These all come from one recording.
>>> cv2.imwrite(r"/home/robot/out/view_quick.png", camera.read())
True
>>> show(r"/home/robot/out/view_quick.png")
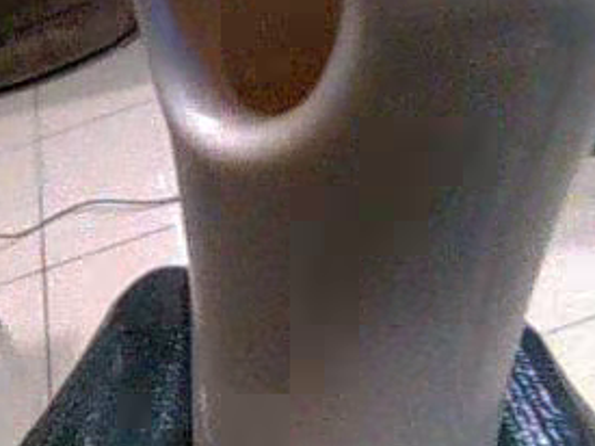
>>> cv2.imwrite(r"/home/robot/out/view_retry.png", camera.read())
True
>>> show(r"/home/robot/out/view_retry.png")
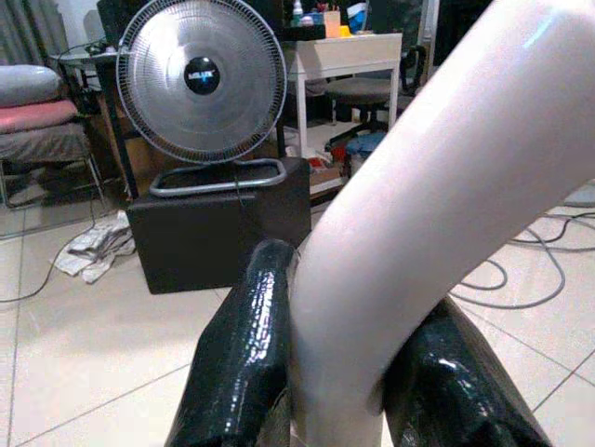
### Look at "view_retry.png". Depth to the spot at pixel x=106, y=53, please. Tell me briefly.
The spot at pixel x=106, y=53 sits 98.0 centimeters from the camera.

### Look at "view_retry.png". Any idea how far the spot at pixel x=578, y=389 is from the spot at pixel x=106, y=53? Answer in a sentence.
The spot at pixel x=578, y=389 and the spot at pixel x=106, y=53 are 134.6 centimeters apart.

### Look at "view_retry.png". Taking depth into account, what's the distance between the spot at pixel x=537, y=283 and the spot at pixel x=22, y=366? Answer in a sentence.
Measured point to point, the spot at pixel x=537, y=283 and the spot at pixel x=22, y=366 are 131.9 centimeters apart.

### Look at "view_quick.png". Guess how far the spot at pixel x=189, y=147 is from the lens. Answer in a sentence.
The distance between the camera and the spot at pixel x=189, y=147 comes out to 5.8 centimeters.

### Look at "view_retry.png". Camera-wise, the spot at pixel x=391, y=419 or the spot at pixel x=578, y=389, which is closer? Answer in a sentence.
Between the spot at pixel x=391, y=419 and the spot at pixel x=578, y=389, the one closer to the camera is the spot at pixel x=391, y=419.

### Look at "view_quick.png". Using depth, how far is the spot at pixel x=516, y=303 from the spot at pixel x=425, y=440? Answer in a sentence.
The 3D distance between the spot at pixel x=516, y=303 and the spot at pixel x=425, y=440 comes to 1.0 centimeters.

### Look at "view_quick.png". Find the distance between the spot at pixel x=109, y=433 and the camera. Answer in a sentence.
The distance between the lens and the spot at pixel x=109, y=433 is 6.2 centimeters.

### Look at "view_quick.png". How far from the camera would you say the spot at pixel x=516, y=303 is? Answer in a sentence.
The spot at pixel x=516, y=303 lies at roughly 5.6 centimeters from the camera.

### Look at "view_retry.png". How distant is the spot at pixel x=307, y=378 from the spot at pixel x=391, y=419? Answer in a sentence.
The real-world distance between the spot at pixel x=391, y=419 and the spot at pixel x=307, y=378 is approximately 1.6 centimeters.

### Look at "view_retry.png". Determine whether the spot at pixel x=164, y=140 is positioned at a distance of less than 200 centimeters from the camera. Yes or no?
yes

